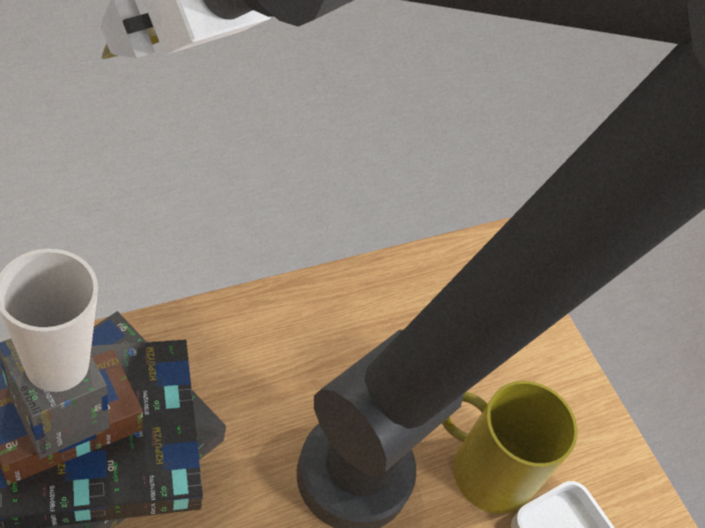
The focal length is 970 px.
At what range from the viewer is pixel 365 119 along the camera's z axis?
2.390 m

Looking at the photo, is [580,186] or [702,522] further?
[702,522]

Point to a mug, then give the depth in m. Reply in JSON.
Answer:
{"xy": [523, 433], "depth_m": 0.954}

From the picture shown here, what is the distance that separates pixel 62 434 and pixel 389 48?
1.956m

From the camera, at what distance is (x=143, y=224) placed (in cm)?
208.8

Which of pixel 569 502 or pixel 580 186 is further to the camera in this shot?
pixel 569 502

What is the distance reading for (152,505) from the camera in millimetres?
819

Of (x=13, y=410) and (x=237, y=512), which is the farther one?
(x=237, y=512)

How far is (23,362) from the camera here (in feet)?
2.284

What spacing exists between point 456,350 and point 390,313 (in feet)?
1.370

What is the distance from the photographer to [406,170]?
2.318 metres

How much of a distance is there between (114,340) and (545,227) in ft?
1.781

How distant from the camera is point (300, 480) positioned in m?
0.892

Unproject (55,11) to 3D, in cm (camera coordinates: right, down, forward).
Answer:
(-74.1, -63.3, 241.1)

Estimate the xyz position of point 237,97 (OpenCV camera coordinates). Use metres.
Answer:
(-0.280, -0.407, 2.355)

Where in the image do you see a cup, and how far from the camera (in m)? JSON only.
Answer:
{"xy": [48, 303], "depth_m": 0.712}

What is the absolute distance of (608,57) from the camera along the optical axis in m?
2.698

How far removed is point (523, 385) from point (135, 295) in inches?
49.24

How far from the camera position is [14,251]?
6.535 ft
